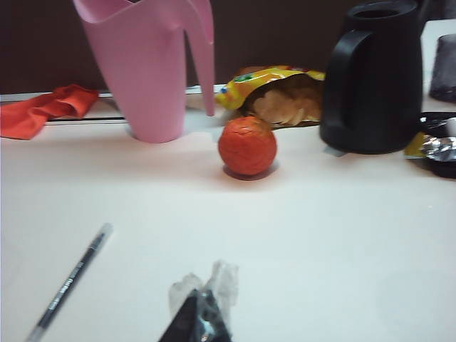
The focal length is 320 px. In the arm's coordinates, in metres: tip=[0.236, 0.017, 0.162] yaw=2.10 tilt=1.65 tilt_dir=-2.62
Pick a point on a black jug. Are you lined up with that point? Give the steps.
Black jug: at (370, 79)
Spot straight below the gripper: below the image
Error right in the image ≈ 0.166 m
Error up in the image ≈ 0.325 m
Image right, in the arm's axes = (cos(yaw), sin(yaw)) = (cos(2.10), sin(2.10)) = (-0.505, 0.863)
Image up, in the arm's axes = (-sin(yaw), cos(yaw)) = (-0.863, -0.505)
Move = error right × image right + error up × image up = 0.166 × (-0.505, 0.863) + 0.325 × (-0.863, -0.505) = (-0.364, -0.021) m
New position = tip + move = (0.236, 0.017) + (-0.364, -0.021) = (-0.128, -0.004) m
Distance to move = √((-0.364)² + (-0.021)²) = 0.365 m
Lined up (within 0.02 m)? 0.365 ≥ 0.02, so no
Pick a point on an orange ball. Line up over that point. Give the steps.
Orange ball: at (247, 145)
Spot straight below the gripper: below the image
Error right in the image ≈ 0.016 m
Error up in the image ≈ 0.278 m
Image right, in the arm's axes = (cos(yaw), sin(yaw)) = (cos(2.10), sin(2.10)) = (-0.505, 0.863)
Image up, in the arm's axes = (-sin(yaw), cos(yaw)) = (-0.863, -0.505)
Move = error right × image right + error up × image up = 0.016 × (-0.505, 0.863) + 0.278 × (-0.863, -0.505) = (-0.248, -0.127) m
New position = tip + move = (0.236, 0.017) + (-0.248, -0.127) = (-0.012, -0.110) m
Distance to move = √((-0.248)² + (-0.127)²) = 0.279 m
Lined up before the move (within 0.02 m)? 0.279 ≥ 0.02, so no
